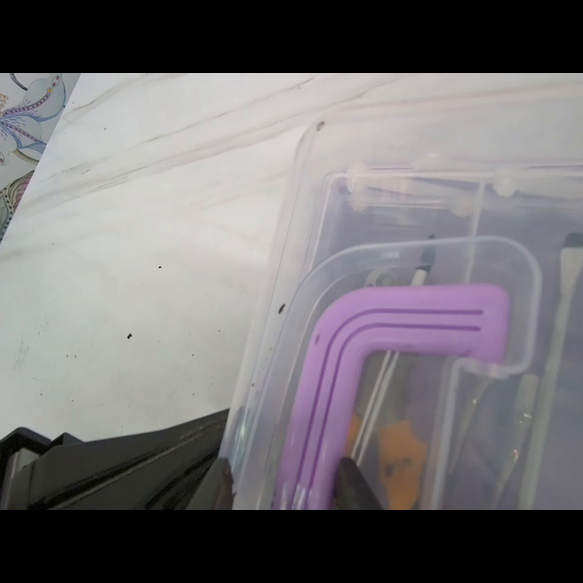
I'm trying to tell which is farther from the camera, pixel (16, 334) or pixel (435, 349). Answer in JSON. {"answer": "pixel (16, 334)"}
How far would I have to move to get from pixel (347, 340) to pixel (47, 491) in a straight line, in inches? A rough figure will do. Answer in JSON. {"answer_in": 4}
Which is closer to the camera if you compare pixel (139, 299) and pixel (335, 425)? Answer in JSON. {"answer": "pixel (335, 425)"}
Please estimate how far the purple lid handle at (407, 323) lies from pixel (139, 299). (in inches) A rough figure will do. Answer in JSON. {"answer_in": 11}
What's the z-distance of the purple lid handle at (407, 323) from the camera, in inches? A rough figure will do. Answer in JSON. {"answer_in": 4}
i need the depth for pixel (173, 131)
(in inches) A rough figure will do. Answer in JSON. {"answer_in": 14}
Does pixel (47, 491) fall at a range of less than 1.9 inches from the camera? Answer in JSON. {"answer": false}
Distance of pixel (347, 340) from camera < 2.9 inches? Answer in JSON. {"answer": false}
